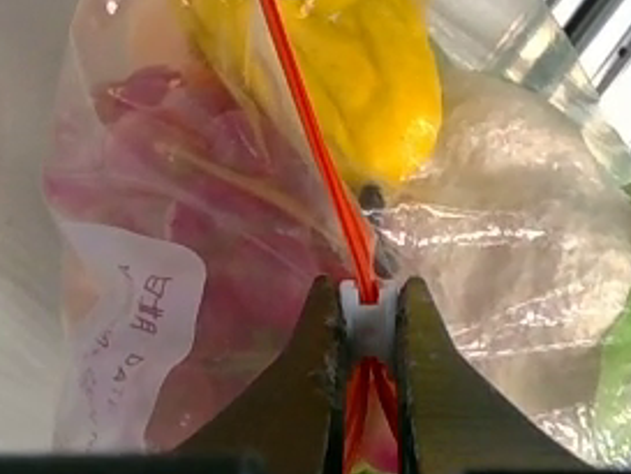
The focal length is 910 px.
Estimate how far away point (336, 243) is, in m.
0.162
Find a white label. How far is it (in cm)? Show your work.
Position in the image: (135, 336)
Edges: (131, 232), (150, 414)
Span in pixels = √((150 - 131)² + (414 - 232)²) = 183 px
Physical span ≈ 3.8 cm
Depth = focal length · physical span / span in pixels = 910 · 3.8 / 183 = 18.9 cm
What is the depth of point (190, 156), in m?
0.187
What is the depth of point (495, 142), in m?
0.199
